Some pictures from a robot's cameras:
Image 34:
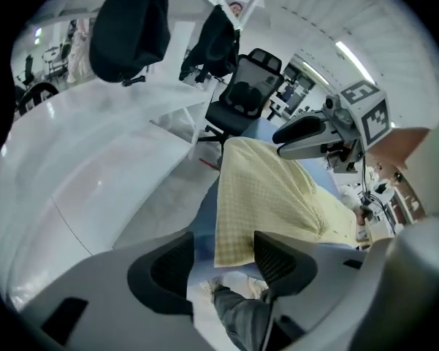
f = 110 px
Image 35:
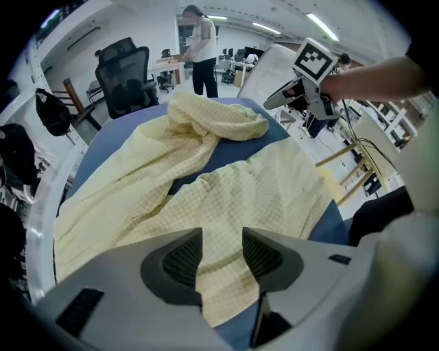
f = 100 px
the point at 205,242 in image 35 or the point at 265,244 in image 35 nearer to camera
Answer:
the point at 265,244 in image 35
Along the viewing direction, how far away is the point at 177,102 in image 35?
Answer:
0.14 metres
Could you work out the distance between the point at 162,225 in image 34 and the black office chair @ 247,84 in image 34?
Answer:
1.45 metres
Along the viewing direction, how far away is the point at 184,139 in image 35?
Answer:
0.19 metres
